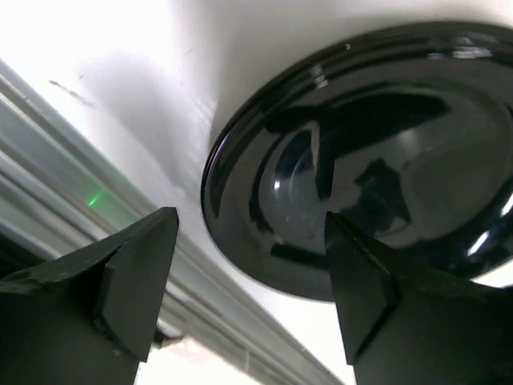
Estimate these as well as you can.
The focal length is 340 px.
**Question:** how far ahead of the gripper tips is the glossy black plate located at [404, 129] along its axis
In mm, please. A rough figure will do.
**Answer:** 13

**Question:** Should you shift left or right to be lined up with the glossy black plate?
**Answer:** right

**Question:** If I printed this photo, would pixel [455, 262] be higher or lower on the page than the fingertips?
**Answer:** lower

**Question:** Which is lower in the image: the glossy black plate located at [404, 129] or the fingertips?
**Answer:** the fingertips

